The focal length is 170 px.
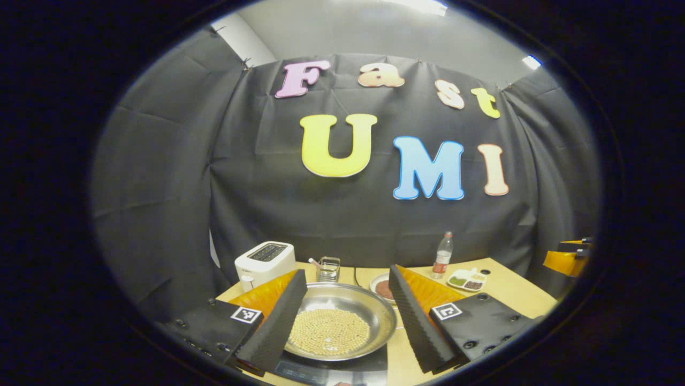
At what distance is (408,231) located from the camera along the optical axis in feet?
2.410

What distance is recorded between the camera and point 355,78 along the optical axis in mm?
722

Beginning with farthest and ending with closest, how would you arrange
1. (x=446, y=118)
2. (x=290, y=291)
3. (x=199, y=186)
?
1. (x=446, y=118)
2. (x=199, y=186)
3. (x=290, y=291)

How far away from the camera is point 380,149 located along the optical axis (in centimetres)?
72.5

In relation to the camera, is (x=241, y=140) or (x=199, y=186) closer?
(x=199, y=186)

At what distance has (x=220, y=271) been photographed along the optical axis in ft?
2.351

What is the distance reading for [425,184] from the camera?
2.369 feet

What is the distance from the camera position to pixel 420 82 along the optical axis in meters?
0.690

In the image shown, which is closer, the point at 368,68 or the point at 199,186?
the point at 199,186

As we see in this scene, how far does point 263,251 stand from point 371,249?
1.557 ft

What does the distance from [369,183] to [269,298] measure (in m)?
0.686

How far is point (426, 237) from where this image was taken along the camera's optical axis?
725 mm

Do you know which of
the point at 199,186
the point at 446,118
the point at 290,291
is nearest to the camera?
the point at 290,291

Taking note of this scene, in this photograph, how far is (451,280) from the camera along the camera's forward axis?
51.9cm

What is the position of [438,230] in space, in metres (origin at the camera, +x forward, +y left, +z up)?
(0.717, -0.461, -0.185)

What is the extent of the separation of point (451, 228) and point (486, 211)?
25.1 cm

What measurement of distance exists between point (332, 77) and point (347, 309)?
115.4cm

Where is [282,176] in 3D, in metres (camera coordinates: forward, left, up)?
(0.739, 0.270, 0.104)

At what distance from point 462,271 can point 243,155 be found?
122.8 cm

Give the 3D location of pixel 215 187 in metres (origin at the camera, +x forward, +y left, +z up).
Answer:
(0.726, 0.675, 0.051)

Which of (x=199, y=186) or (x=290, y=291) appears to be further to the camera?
(x=199, y=186)

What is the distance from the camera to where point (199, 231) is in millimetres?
607

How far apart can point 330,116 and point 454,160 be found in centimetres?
65.0
